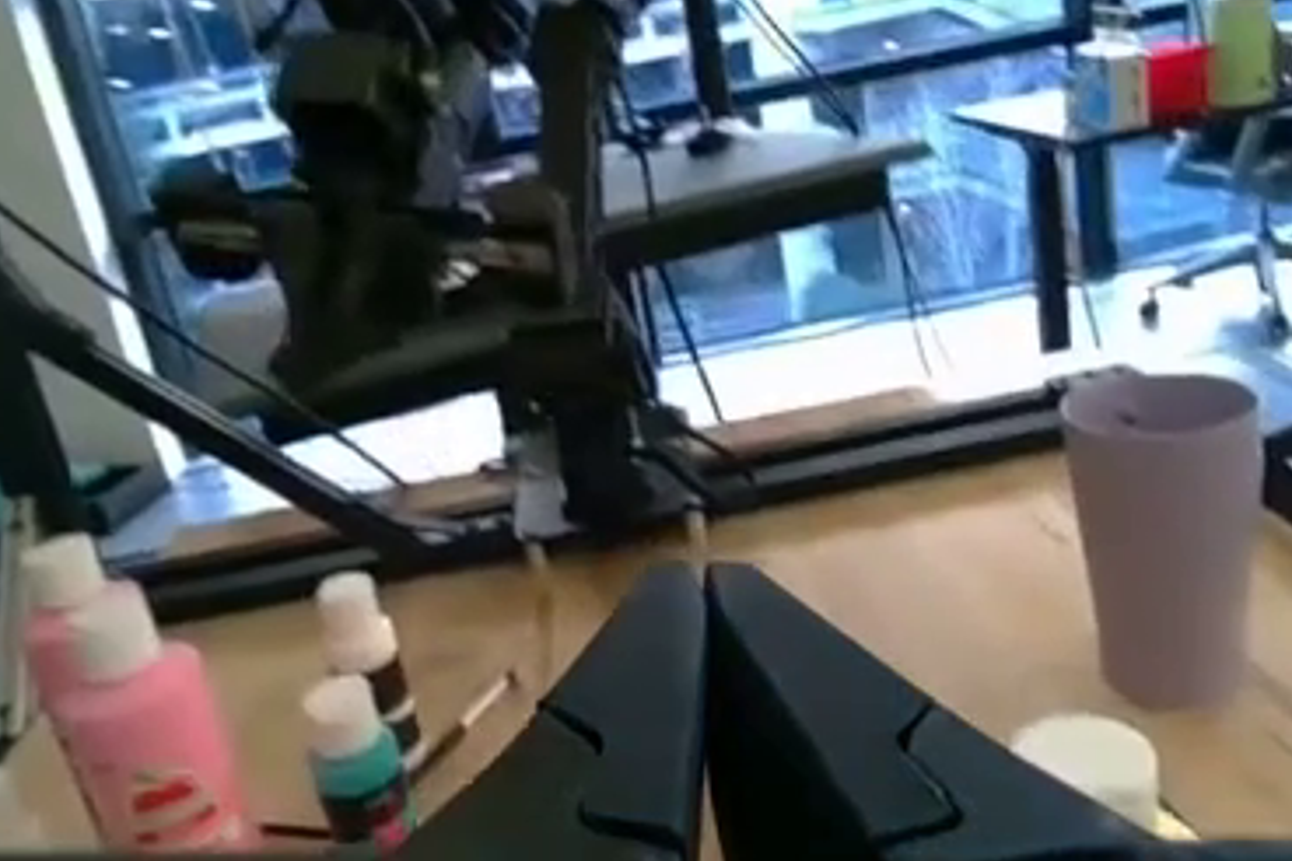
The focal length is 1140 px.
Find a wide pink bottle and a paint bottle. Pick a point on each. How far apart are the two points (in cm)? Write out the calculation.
Wide pink bottle: at (138, 719), depth ≈ 38.7 cm
Paint bottle: at (362, 789), depth ≈ 43.8 cm
Offset across the image ≈ 7.7 cm
Depth offset = 43.8 - 38.7 = 5.1 cm
Total distance = √(offset across the image² + depth offset²) = √(7.7² + 5.1²) = 9.2 cm
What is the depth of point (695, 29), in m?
1.550
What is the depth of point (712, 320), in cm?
376.0
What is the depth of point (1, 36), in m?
3.444
